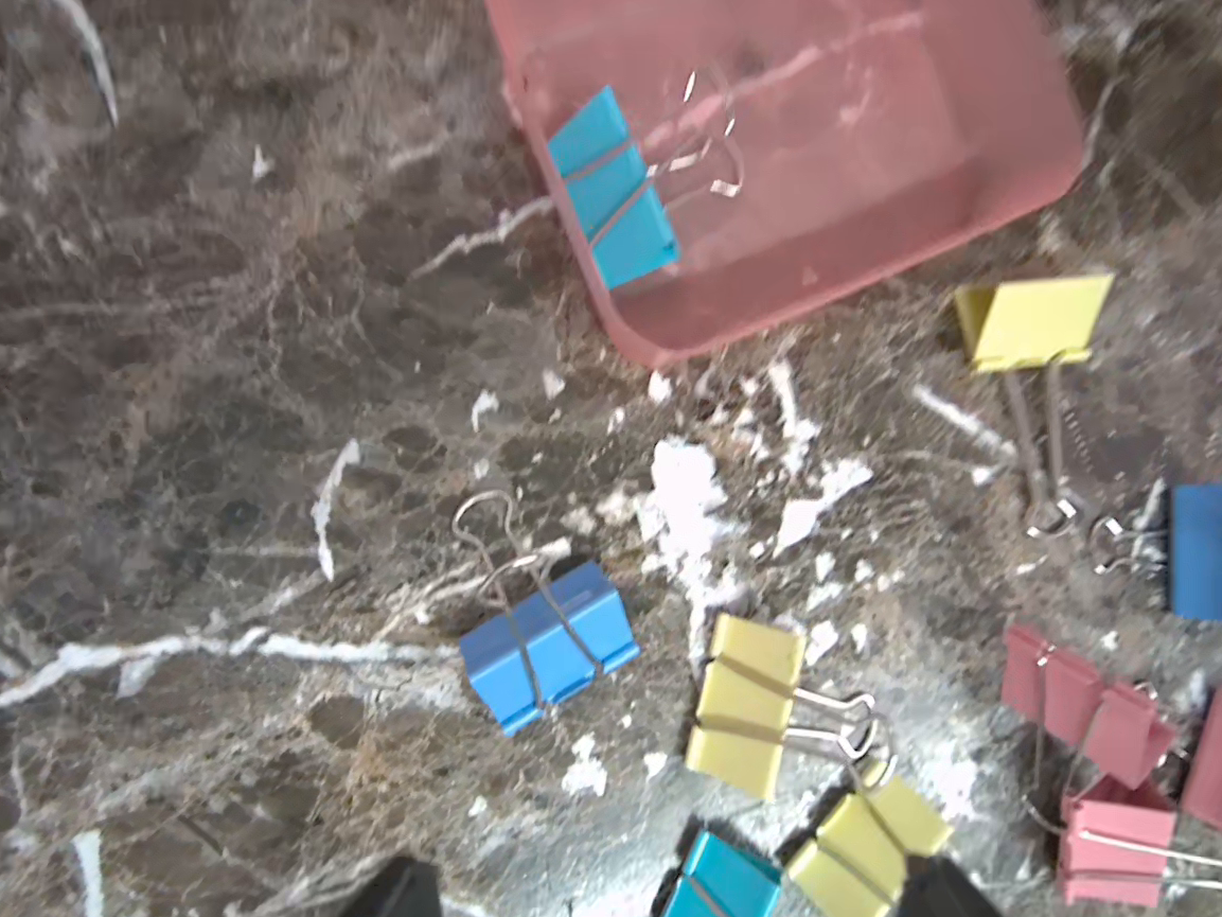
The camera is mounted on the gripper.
> Is the small yellow clip at (1027, 321) to the left or right of the blue clip at (597, 154) in the image?
A. right B. left
A. right
> The blue clip at (597, 154) doesn't move. Which direction in the frame, up or down, does the small yellow clip at (1027, 321) have to travel to reach it?
A. up B. down
A. up
> Is the blue clip at (597, 154) narrow enough to fit between gripper fingers that open to 0.06 m?
A. No B. Yes
B. Yes
> Is the small yellow clip at (1027, 321) narrow enough for the robot's fingers, which open to 0.02 m?
A. No B. Yes
A. No
